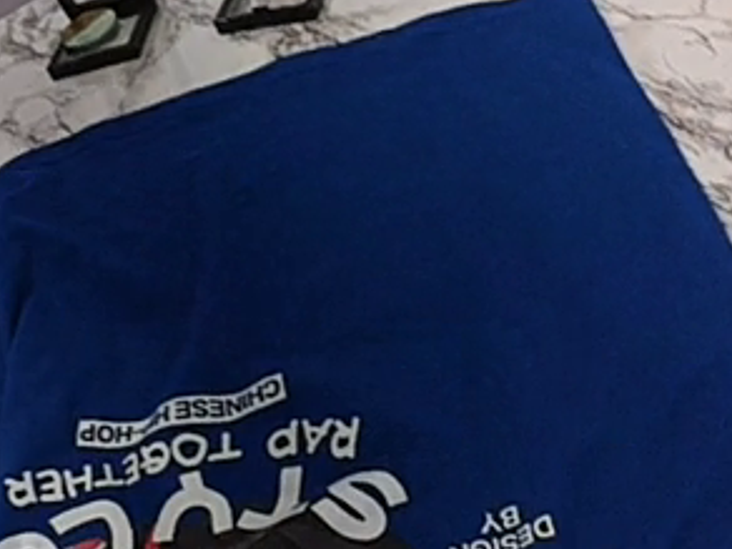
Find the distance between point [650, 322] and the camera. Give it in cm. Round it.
Maybe 30 centimeters.
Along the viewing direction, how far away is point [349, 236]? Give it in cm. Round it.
Approximately 37 centimeters.
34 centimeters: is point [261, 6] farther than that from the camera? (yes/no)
Yes
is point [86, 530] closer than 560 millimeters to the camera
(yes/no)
Yes
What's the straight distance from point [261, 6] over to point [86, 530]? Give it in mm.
They're about 370 millimeters apart.
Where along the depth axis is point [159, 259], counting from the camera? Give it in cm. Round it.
I'd say 39 centimeters.
